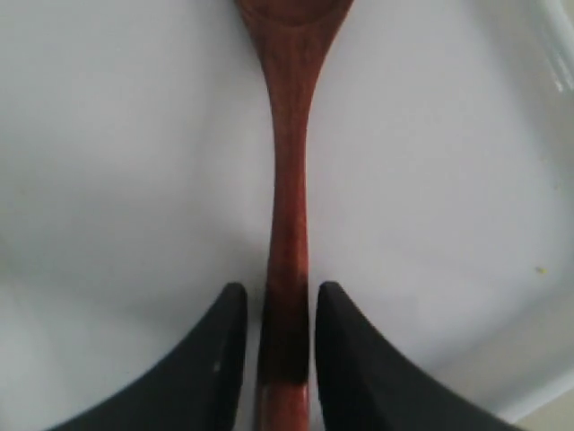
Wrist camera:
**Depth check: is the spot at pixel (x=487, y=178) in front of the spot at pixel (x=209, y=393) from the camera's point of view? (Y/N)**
N

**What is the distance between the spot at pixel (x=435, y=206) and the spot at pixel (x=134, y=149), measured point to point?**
93 millimeters

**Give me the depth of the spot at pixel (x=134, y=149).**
132 millimeters

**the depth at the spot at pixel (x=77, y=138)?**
131 millimeters

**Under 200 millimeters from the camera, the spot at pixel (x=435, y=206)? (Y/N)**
Y

